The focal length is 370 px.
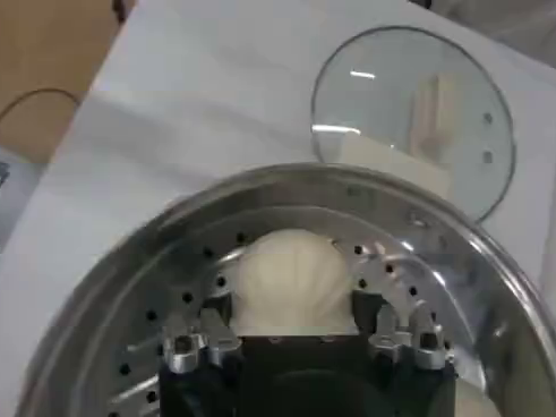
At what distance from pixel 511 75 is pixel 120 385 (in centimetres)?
60.7

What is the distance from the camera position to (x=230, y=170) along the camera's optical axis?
429mm

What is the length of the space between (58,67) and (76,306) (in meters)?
1.30

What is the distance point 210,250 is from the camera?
0.26m

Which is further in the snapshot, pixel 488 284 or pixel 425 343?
pixel 488 284

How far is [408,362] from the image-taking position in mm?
125

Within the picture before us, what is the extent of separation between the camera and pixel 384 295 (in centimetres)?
26.5

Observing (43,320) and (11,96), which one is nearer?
(43,320)

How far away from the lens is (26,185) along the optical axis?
854 mm

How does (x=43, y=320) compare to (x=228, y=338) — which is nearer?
(x=228, y=338)

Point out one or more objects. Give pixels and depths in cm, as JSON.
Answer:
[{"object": "domed bun", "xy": [292, 272], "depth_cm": 18.9}]

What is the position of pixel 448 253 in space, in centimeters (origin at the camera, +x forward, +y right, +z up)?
(23.6, 11.0, -2.9)

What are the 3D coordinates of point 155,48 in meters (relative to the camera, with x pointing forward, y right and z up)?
(0.455, -0.151, 0.197)

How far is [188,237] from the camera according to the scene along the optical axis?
0.25m

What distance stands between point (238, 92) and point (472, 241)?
0.34 meters

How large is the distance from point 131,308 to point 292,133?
0.29 metres

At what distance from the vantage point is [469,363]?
25.2cm

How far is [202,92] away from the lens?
0.45 meters
